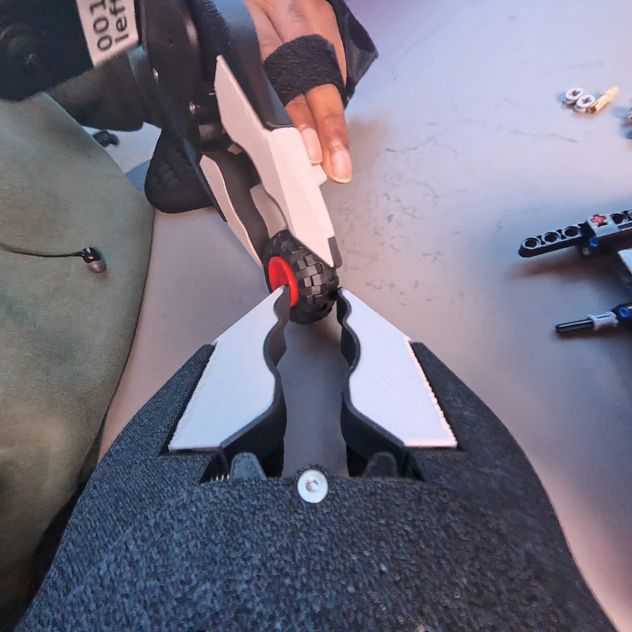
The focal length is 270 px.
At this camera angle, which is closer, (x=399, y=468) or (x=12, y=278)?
(x=399, y=468)

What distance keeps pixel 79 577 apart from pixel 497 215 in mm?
207

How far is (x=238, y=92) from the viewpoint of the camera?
0.115 m

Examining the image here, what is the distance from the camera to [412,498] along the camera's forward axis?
5.0cm

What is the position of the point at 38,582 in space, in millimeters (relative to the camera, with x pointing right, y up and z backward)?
(-193, -184, -184)

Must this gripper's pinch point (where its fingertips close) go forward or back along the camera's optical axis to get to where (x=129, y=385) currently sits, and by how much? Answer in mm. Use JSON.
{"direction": "forward", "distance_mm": 79}

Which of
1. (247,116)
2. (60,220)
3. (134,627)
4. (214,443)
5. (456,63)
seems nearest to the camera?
(134,627)

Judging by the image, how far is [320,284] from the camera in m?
0.139

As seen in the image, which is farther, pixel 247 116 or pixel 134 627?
pixel 247 116

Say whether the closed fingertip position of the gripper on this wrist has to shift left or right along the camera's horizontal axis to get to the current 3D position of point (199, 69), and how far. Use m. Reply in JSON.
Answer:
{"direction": "left", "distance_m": 0.055}

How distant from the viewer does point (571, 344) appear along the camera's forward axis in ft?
0.409

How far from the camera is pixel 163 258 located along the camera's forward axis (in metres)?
0.262

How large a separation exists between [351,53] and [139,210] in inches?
9.58

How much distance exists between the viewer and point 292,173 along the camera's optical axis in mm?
121

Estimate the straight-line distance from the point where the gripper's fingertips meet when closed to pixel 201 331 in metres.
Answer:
0.117

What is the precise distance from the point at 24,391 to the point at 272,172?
0.225 metres

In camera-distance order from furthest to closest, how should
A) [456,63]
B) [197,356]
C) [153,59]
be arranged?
[456,63] → [153,59] → [197,356]

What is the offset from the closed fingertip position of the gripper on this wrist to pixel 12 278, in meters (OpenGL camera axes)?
(-0.220, 0.013, -0.039)

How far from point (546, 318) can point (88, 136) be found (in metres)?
0.412

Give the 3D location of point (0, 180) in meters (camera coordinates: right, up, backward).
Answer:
(-0.234, 0.100, -0.196)

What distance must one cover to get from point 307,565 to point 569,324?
5.79 inches

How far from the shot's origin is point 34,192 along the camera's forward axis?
0.213m

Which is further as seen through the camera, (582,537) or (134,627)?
(582,537)

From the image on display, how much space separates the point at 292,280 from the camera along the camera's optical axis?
5.61 inches

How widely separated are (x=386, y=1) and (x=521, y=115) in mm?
184

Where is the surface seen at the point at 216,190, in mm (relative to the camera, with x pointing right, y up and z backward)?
(-67, 85, -179)

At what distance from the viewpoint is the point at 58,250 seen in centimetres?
21.6
